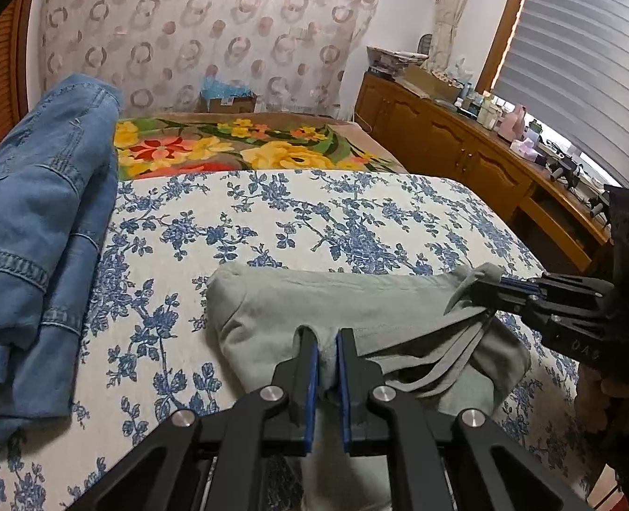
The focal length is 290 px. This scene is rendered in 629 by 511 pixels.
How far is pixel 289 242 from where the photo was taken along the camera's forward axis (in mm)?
248

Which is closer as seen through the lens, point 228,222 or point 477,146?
point 228,222

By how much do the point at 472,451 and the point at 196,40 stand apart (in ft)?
6.605

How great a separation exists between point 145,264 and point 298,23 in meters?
1.961

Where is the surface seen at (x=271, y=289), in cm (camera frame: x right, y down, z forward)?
(-2.7, 2.1, 17.6)

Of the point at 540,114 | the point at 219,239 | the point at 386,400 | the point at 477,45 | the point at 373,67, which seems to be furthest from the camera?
the point at 373,67

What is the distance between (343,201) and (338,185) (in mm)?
37

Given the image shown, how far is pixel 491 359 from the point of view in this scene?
6.31 inches

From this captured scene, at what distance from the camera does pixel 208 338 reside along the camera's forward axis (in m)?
0.170

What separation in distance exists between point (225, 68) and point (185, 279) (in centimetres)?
186.6

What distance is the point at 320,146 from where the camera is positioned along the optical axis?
1.098 m

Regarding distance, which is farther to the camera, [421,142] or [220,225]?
[421,142]

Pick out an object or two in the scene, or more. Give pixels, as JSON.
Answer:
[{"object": "grey pants", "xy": [332, 300]}]

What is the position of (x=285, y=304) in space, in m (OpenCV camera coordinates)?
(-0.018, 0.030, 0.175)

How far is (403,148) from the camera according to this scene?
5.554ft

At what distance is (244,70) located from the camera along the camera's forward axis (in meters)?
1.570

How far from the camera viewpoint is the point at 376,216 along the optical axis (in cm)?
30.7

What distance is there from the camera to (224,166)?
0.855 metres
